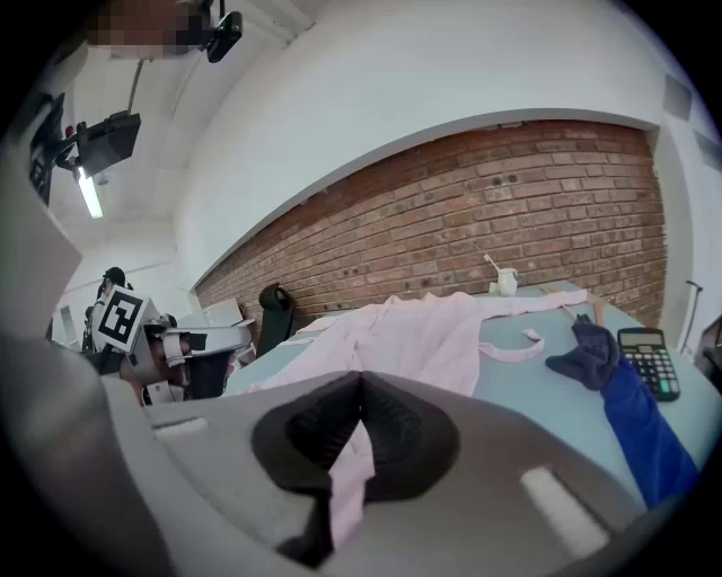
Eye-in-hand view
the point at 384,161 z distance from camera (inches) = 26.4
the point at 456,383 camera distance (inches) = 9.6
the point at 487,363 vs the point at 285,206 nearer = point at 487,363
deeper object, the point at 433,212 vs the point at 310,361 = point at 433,212
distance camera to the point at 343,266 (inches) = 35.8
